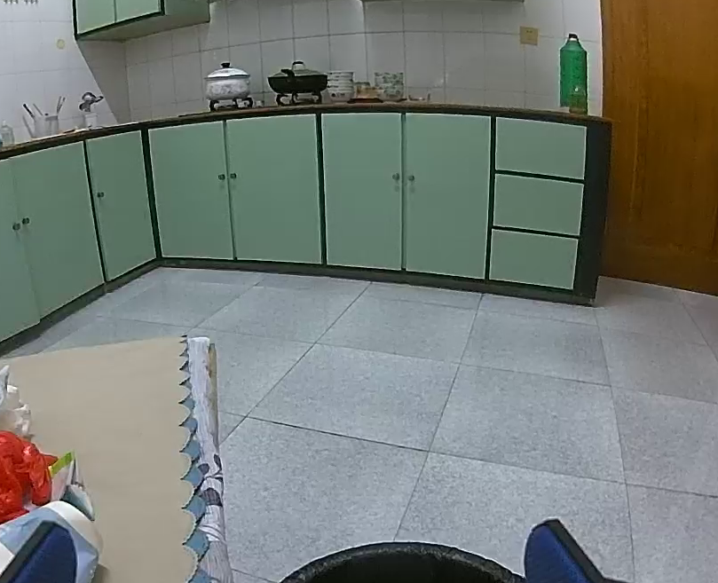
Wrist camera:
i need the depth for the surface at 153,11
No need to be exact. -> 8 ft
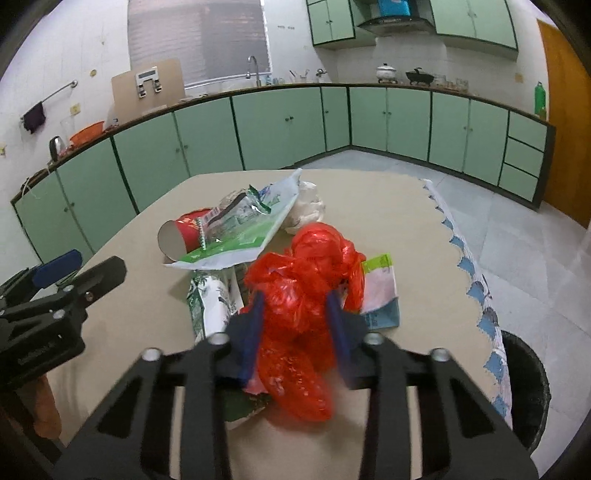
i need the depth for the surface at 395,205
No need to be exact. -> 1 ft
